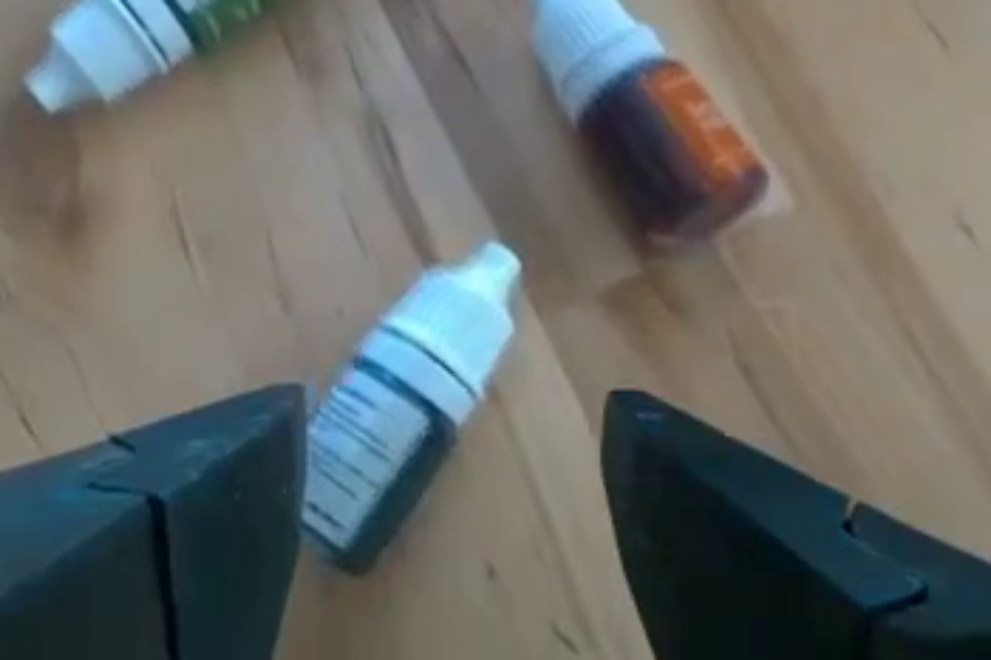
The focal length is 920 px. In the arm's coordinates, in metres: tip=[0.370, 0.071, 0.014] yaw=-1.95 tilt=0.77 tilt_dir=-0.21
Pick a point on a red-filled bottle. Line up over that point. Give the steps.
Red-filled bottle: pixel (686, 171)
Going straight down, the gripper lands at: (480, 470)
Offset right in the picture: about 0.031 m
Offset up in the picture: about 0.037 m
Picture right, in the arm's axes = (cos(yaw), sin(yaw)) = (cos(-1.95), sin(-1.95)) = (-0.370, -0.929)
Picture up, in the arm's axes = (-sin(yaw), cos(yaw)) = (0.929, -0.370)
Move = offset right * picture right + offset up * picture up = 0.031 * (-0.370, -0.929) + 0.037 * (0.929, -0.370) = (0.023, -0.042) m
Target = tip + move = (0.370, 0.071) + (0.023, -0.042) = (0.393, 0.029) m
Distance to move = sqrt(0.023^2 + (-0.042)^2) = 0.048 m
Lined up to begin with (within 0.02 m)? 0.048 >= 0.02, so no
